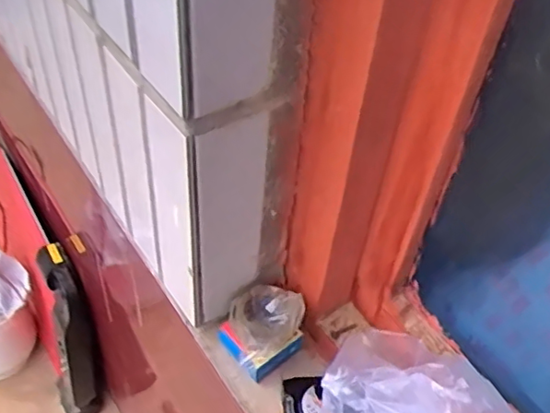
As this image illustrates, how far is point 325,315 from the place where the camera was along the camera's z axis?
585 mm

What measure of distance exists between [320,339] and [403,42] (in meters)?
0.327

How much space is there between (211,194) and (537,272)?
0.842ft

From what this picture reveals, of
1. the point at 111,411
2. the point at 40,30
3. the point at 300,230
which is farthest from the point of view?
the point at 111,411

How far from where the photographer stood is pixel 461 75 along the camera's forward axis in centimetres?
35.5

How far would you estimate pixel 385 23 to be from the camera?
34.2 centimetres

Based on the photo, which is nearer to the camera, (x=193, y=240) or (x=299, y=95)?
(x=299, y=95)

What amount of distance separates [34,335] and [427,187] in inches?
62.19

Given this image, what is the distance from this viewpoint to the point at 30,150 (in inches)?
67.18

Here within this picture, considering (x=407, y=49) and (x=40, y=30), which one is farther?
(x=40, y=30)

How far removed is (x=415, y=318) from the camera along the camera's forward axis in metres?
0.517

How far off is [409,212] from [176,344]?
5.285 feet

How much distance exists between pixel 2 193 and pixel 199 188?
1.480m

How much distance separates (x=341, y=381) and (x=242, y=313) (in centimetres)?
10.9

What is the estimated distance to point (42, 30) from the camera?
704 mm

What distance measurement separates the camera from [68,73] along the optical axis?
0.717m

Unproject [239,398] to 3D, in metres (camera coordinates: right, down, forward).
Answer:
(-0.032, 0.177, 0.545)

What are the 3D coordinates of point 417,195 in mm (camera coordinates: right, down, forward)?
(104, -8, 439)

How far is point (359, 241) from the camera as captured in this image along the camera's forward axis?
51.3cm

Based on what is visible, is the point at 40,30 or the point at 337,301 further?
the point at 40,30

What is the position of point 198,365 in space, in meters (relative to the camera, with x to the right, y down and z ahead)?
(-0.251, 0.522, 1.935)

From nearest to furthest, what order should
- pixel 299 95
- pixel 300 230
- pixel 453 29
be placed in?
pixel 453 29
pixel 299 95
pixel 300 230

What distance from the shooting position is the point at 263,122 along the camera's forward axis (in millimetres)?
419
